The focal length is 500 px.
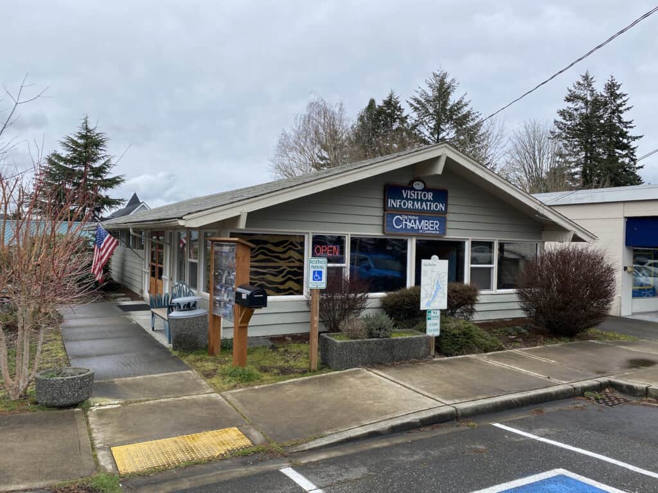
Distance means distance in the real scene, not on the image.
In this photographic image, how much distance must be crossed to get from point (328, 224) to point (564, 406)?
5.46m

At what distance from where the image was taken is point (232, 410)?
5.83m

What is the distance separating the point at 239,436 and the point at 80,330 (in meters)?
6.95

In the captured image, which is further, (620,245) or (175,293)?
(620,245)

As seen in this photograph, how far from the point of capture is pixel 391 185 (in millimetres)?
10867

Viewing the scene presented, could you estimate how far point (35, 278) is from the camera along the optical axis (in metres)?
5.70

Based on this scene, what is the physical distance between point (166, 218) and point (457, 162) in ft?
20.0

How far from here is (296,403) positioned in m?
6.08

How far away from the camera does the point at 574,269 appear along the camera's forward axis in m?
10.4

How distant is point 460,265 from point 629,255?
6459 mm

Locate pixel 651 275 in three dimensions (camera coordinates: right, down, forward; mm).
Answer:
(10167, 900, 15812)

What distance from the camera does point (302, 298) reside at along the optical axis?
10.0m

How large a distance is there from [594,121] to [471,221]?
101 feet

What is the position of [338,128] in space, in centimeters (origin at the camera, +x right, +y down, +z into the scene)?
(66, -837, 3547)

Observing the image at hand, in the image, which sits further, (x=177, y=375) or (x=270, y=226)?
(x=270, y=226)

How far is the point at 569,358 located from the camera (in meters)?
8.88

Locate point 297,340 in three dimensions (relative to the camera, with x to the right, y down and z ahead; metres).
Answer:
(-0.62, 1.84, 9.81)

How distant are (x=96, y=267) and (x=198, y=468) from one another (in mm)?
11556

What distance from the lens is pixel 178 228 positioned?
11547mm

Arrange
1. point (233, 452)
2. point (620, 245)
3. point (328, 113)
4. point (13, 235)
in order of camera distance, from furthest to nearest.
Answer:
point (328, 113)
point (620, 245)
point (13, 235)
point (233, 452)

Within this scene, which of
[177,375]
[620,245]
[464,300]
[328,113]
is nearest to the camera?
[177,375]

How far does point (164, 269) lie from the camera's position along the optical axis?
1328 centimetres

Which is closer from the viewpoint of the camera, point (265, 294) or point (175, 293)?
point (265, 294)
